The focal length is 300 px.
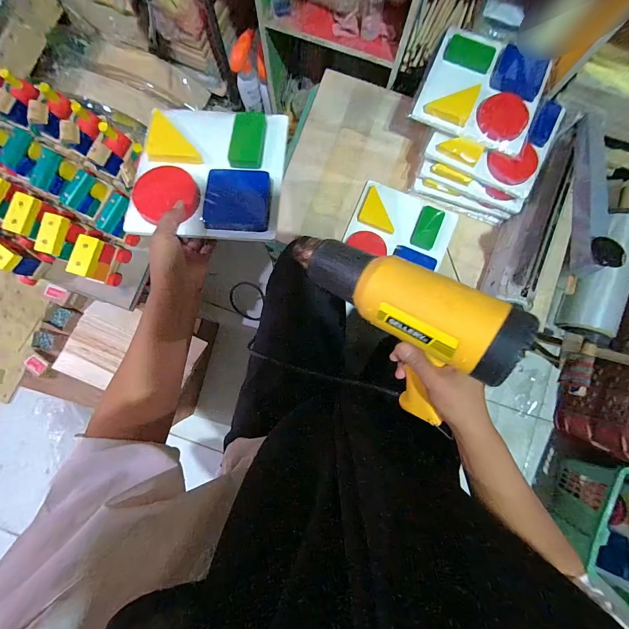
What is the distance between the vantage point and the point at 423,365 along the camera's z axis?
29.3 centimetres

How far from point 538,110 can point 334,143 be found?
0.378m

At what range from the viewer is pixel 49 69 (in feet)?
2.888

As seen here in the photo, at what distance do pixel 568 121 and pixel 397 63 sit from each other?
34.4 centimetres

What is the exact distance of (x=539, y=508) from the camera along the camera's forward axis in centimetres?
31.0

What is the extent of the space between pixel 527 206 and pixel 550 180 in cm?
5.6

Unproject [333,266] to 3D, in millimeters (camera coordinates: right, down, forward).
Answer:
(19, -49, 311)

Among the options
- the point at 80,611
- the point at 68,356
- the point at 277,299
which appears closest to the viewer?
the point at 80,611

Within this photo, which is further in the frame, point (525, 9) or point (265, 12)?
point (265, 12)

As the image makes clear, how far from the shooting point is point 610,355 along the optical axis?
676mm

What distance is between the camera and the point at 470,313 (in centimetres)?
24.0

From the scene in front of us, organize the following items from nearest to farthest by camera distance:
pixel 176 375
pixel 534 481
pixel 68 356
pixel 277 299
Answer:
pixel 176 375, pixel 277 299, pixel 68 356, pixel 534 481

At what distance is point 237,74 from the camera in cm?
81.8

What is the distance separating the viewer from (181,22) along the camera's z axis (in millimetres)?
776

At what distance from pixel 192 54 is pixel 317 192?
654 millimetres

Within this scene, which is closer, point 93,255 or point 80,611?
point 80,611

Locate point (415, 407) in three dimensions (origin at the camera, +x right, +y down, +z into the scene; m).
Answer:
(0.121, 0.110, 0.358)

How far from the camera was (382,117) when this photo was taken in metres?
0.645

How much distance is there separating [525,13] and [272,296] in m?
0.673

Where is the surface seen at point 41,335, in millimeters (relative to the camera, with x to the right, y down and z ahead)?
(-677, 52, 742)

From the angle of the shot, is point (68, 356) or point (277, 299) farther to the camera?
point (68, 356)

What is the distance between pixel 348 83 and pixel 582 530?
1.222m

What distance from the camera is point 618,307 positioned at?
26.85 inches
